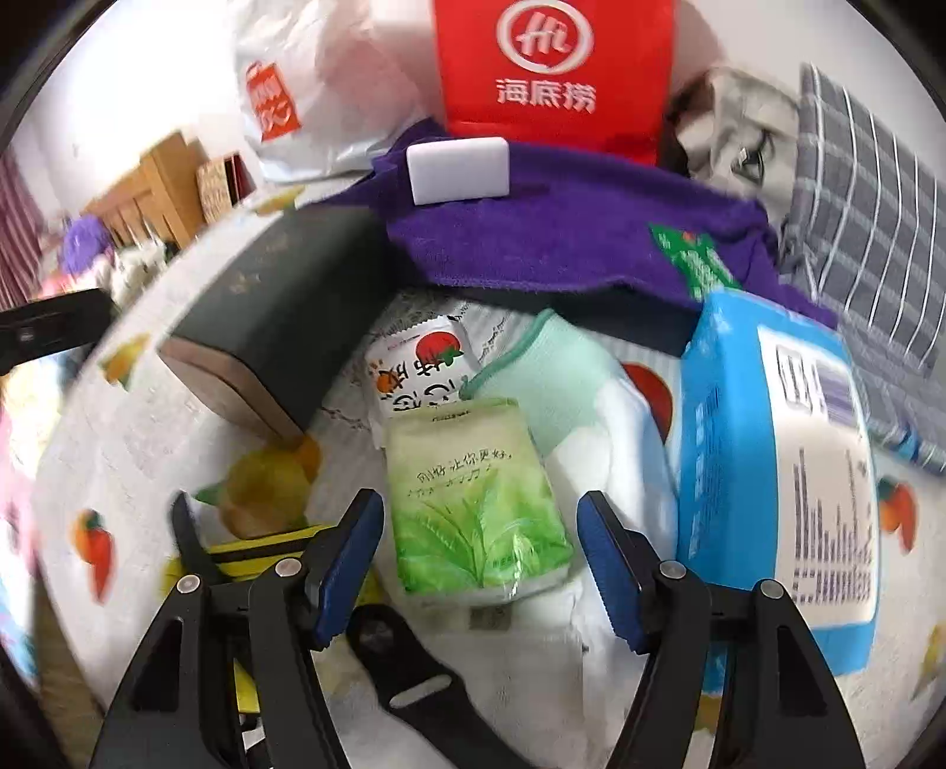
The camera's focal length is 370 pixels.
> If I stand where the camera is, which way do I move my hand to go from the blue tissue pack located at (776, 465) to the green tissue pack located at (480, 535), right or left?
Left
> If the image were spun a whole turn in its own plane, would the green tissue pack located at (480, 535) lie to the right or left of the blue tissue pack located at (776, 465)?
Left
